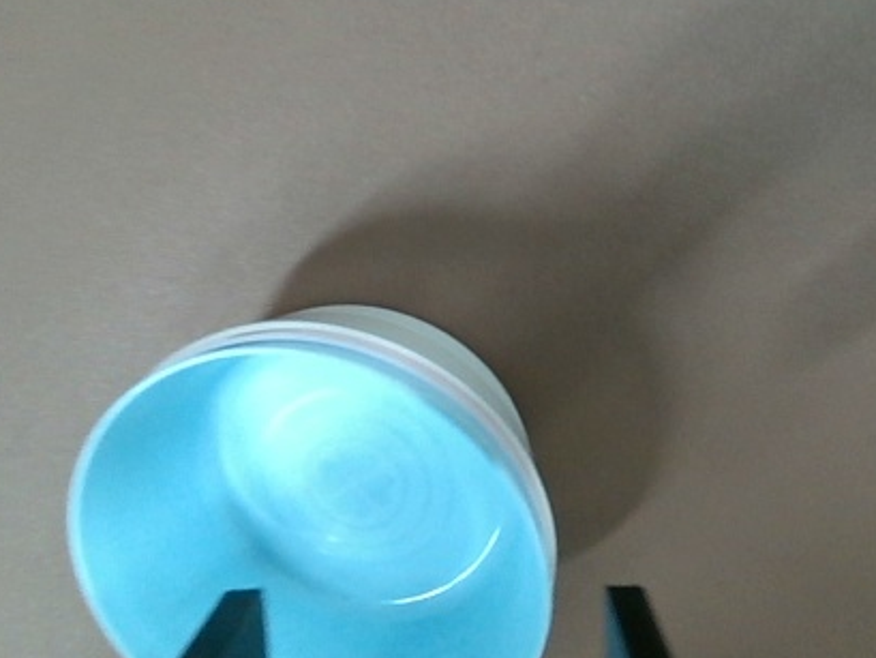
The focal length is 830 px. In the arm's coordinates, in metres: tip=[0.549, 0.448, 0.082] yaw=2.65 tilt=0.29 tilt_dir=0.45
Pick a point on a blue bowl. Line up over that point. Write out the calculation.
Blue bowl: pixel (328, 459)
Where the gripper would land: (483, 473)
Gap right in the picture ~ -0.042 m
Gap up in the picture ~ 0.002 m
Picture right, in the arm's axes = (cos(yaw), sin(yaw)) = (cos(2.65), sin(2.65)) = (-0.882, 0.472)
Picture up, in the arm's axes = (-sin(yaw), cos(yaw)) = (-0.472, -0.882)
Move = gap right * picture right + gap up * picture up = -0.042 * (-0.882, 0.472) + 0.002 * (-0.472, -0.882) = (0.036, -0.022) m
Goal = tip + move = (0.549, 0.448) + (0.036, -0.022) = (0.585, 0.426) m
Distance to move = sqrt(0.036**2 + (-0.022)**2) = 0.042 m
Lined up to begin with (within 0.02 m)? 0.042 >= 0.02, so no
